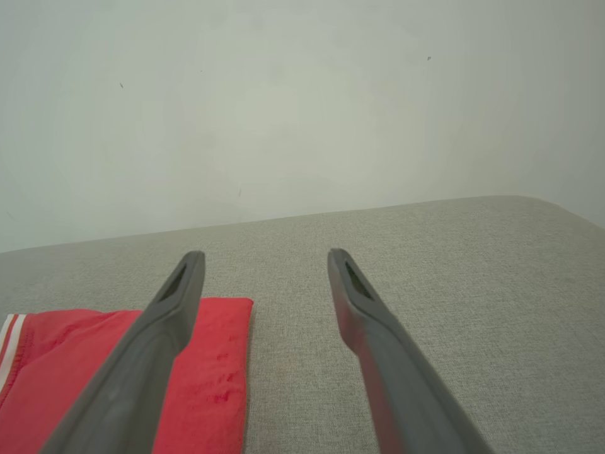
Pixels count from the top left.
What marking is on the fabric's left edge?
It has white stripes along its left edge.

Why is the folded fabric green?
It isn't green; it's red.

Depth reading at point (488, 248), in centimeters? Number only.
34.3

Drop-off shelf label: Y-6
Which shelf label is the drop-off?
The drop-off shelf label is Y-6.

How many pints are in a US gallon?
Eight pints

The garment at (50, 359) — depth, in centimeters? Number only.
21.0

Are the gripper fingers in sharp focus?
No, they look blurry.

